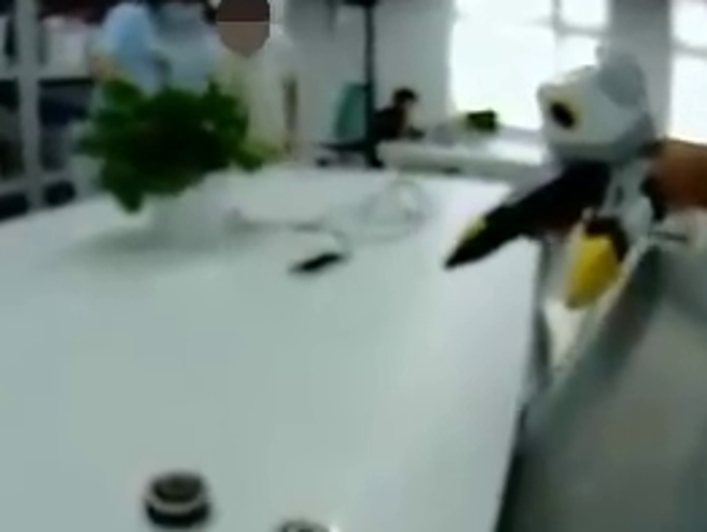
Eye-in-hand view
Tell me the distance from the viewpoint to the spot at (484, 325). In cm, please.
roughly 67.8 centimeters

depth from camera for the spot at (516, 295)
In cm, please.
roughly 80.2 centimeters

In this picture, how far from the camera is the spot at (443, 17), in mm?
roughly 5140 millimeters

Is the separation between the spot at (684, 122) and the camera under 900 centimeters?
yep

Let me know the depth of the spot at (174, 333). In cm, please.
roughly 61.2 centimeters

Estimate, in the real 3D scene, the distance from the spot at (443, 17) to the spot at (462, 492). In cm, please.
roughly 546.6 centimeters

